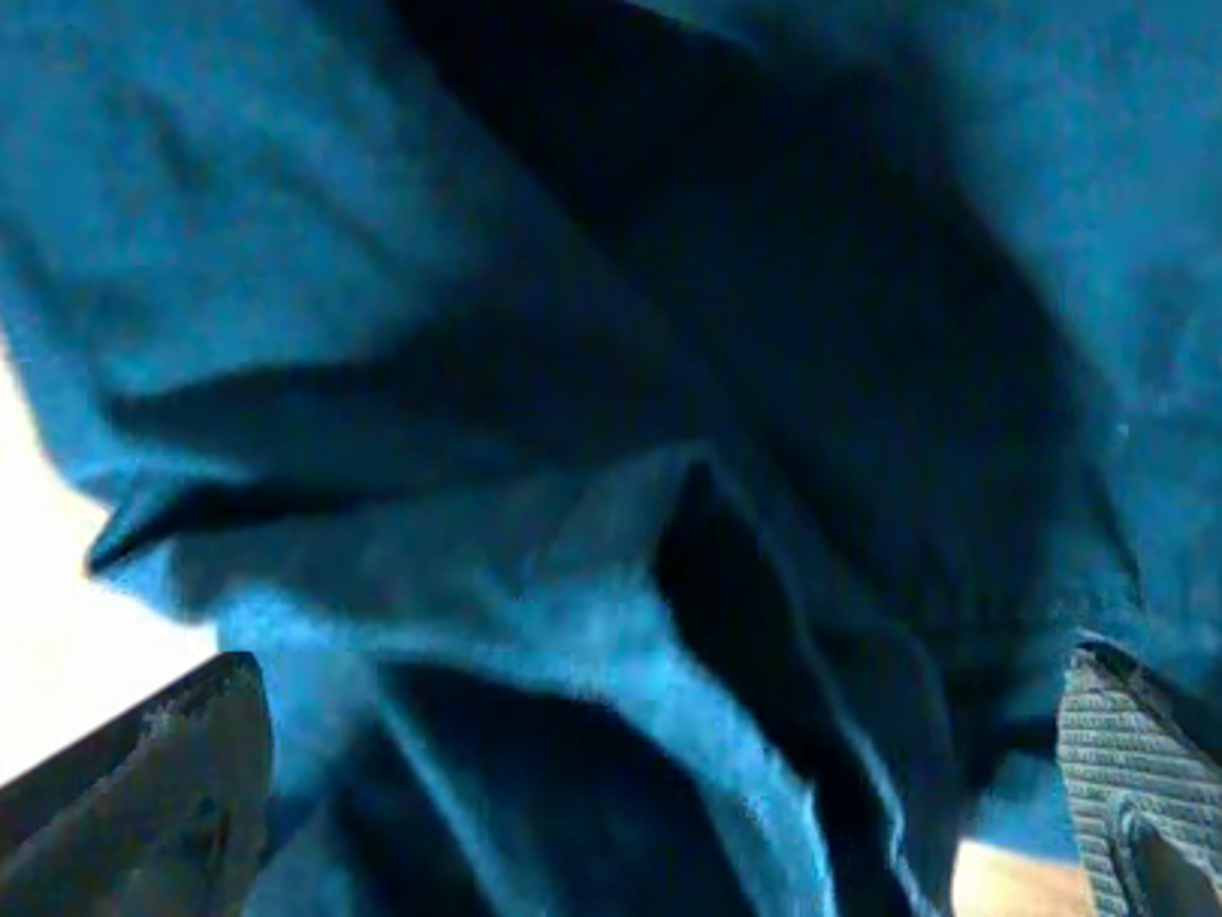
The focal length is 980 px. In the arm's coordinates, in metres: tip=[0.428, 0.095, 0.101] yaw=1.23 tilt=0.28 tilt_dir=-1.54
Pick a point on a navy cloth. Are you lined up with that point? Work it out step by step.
Navy cloth: at (764, 272)
Spot straight below the gripper: (800, 309)
Error right in the image: about -0.007 m
Error up in the image: about 0.005 m
Image right, in the arm's axes = (cos(yaw), sin(yaw)) = (cos(1.23), sin(1.23)) = (0.334, 0.942)
Image up, in the arm's axes = (-sin(yaw), cos(yaw)) = (-0.942, 0.334)
Move = error right * image right + error up * image up = -0.007 * (0.334, 0.942) + 0.005 * (-0.942, 0.334) = (-0.007, -0.005) m
Goal = tip + move = (0.428, 0.095) + (-0.007, -0.005) = (0.421, 0.090) m
Distance to move = sqrt((-0.007)^2 + (-0.005)^2) = 0.009 m
Lined up (within 0.02 m)? 0.009 < 0.02, so yes
